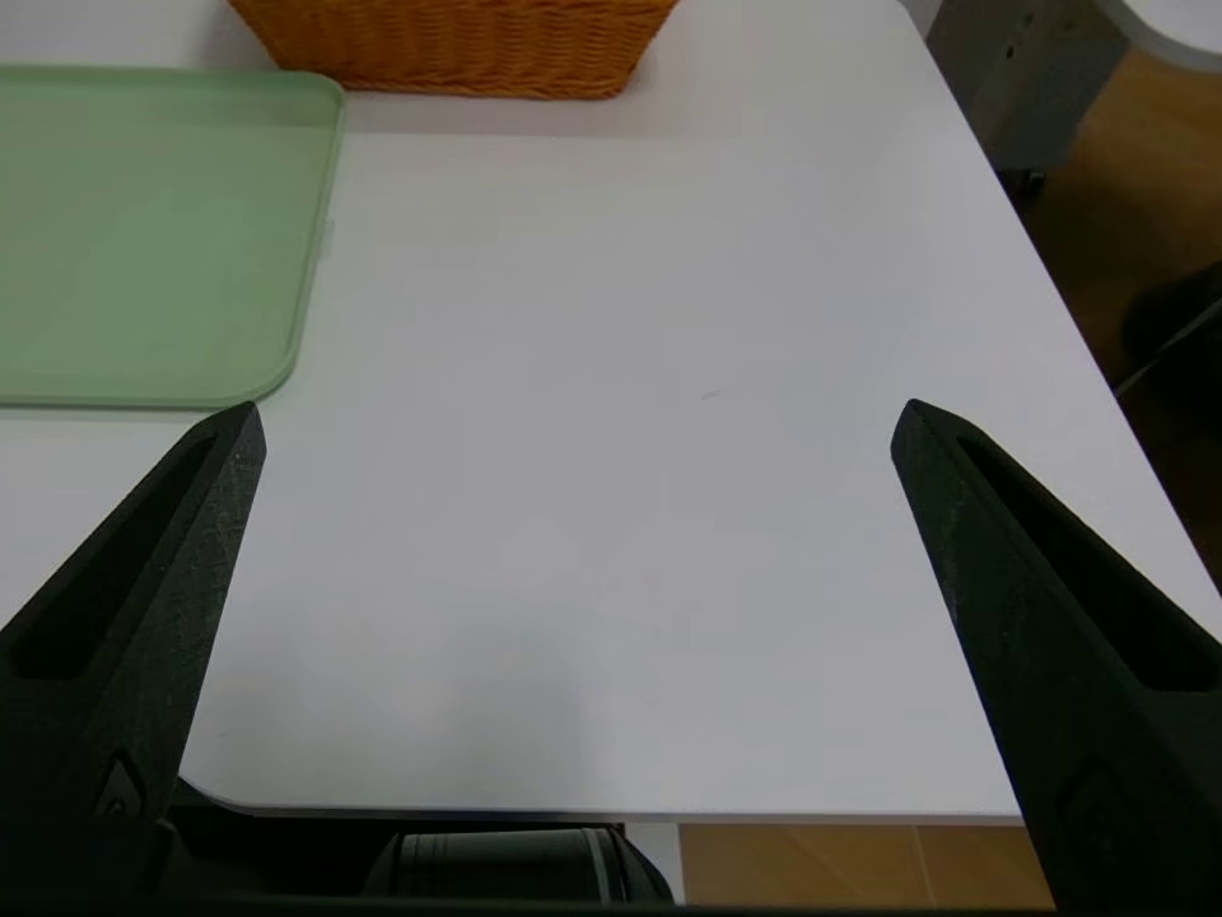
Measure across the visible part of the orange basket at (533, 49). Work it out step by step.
Actual size ≈ 23.1 cm
Opposite edges: (267, 49), (644, 49)
Size in pixels = 644 - 267 = 377 px
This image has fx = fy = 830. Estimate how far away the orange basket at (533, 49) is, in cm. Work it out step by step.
Distance = focal length * actual size / size in pixels = 830 * 23.1 / 377 = 50.9 cm
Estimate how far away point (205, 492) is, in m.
0.099
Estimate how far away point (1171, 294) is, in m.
1.416
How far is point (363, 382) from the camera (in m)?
0.392
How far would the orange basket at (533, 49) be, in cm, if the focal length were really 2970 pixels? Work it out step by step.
Distance = focal length * actual size / size in pixels = 2970 * 23.1 / 377 = 182.0 cm
